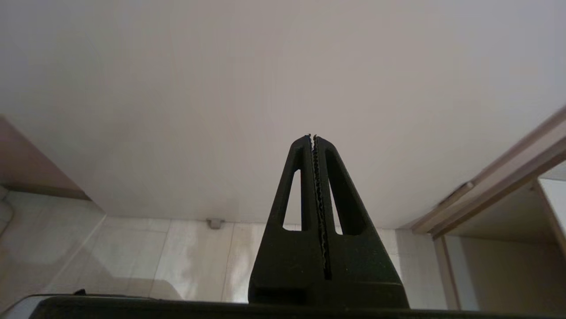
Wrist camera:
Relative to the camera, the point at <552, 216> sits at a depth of 52.0 cm.
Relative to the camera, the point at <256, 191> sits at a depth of 68.5 cm.
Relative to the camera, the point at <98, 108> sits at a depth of 45.9 cm.
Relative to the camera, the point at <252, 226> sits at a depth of 85.0 cm.
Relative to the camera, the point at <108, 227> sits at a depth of 83.1 cm.
